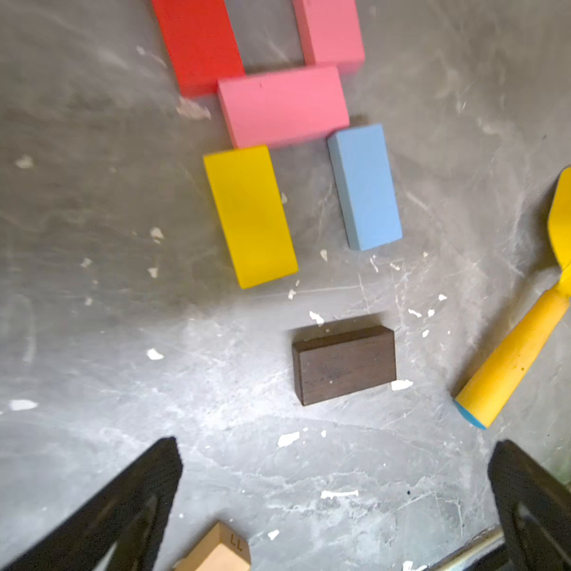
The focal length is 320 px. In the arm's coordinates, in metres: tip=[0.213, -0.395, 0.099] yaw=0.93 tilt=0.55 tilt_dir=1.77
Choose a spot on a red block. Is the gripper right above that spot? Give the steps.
Red block: pixel (194, 22)
Spot straight below the gripper: (267, 361)
Gap right in the picture ≈ -0.033 m
Gap up in the picture ≈ 0.151 m
Picture right, in the arm's axes = (cos(yaw), sin(yaw)) = (cos(0.93), sin(0.93)) = (0.598, 0.802)
Picture up, in the arm's axes = (-sin(yaw), cos(yaw)) = (-0.802, 0.598)
Move = gap right * picture right + gap up * picture up = -0.033 * (0.598, 0.802) + 0.151 * (-0.802, 0.598) = (-0.141, 0.064) m
Target = tip + move = (0.213, -0.395) + (-0.141, 0.064) = (0.072, -0.331) m
Length of the move = sqrt((-0.141)^2 + 0.064^2) = 0.155 m
Lined up (within 0.02 m)? 0.155 >= 0.02, so no
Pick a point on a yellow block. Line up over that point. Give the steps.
Yellow block: pixel (239, 171)
Spot straight below the gripper: (267, 361)
Gap right in the picture ≈ -0.016 m
Gap up in the picture ≈ 0.093 m
Picture right, in the arm's axes = (cos(yaw), sin(yaw)) = (cos(0.93), sin(0.93)) = (0.598, 0.802)
Picture up, in the arm's axes = (-sin(yaw), cos(yaw)) = (-0.802, 0.598)
Move = gap right * picture right + gap up * picture up = -0.016 * (0.598, 0.802) + 0.093 * (-0.802, 0.598) = (-0.084, 0.043) m
Target = tip + move = (0.213, -0.395) + (-0.084, 0.043) = (0.129, -0.352) m
Length of the move = sqrt((-0.084)^2 + 0.043^2) = 0.094 m
Lined up before moving (within 0.02 m)? 0.094 >= 0.02, so no
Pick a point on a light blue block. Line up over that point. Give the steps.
Light blue block: pixel (359, 157)
Spot straight below the gripper: (267, 361)
Gap right in the picture ≈ 0.048 m
Gap up in the picture ≈ 0.104 m
Picture right, in the arm's axes = (cos(yaw), sin(yaw)) = (cos(0.93), sin(0.93)) = (0.598, 0.802)
Picture up, in the arm's axes = (-sin(yaw), cos(yaw)) = (-0.802, 0.598)
Move = gap right * picture right + gap up * picture up = 0.048 * (0.598, 0.802) + 0.104 * (-0.802, 0.598) = (-0.055, 0.101) m
Target = tip + move = (0.213, -0.395) + (-0.055, 0.101) = (0.158, -0.294) m
Length of the move = sqrt((-0.055)^2 + 0.101^2) = 0.115 m
Lined up before moving (within 0.02 m)? 0.115 >= 0.02, so no
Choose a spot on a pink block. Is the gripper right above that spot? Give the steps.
Pink block: pixel (283, 108)
Spot straight below the gripper: (267, 361)
Gap right in the picture ≈ 0.006 m
Gap up in the picture ≈ 0.123 m
Picture right, in the arm's axes = (cos(yaw), sin(yaw)) = (cos(0.93), sin(0.93)) = (0.598, 0.802)
Picture up, in the arm's axes = (-sin(yaw), cos(yaw)) = (-0.802, 0.598)
Move = gap right * picture right + gap up * picture up = 0.006 * (0.598, 0.802) + 0.123 * (-0.802, 0.598) = (-0.095, 0.078) m
Target = tip + move = (0.213, -0.395) + (-0.095, 0.078) = (0.118, -0.317) m
Length of the move = sqrt((-0.095)^2 + 0.078^2) = 0.123 m
Lined up (within 0.02 m)? 0.123 >= 0.02, so no
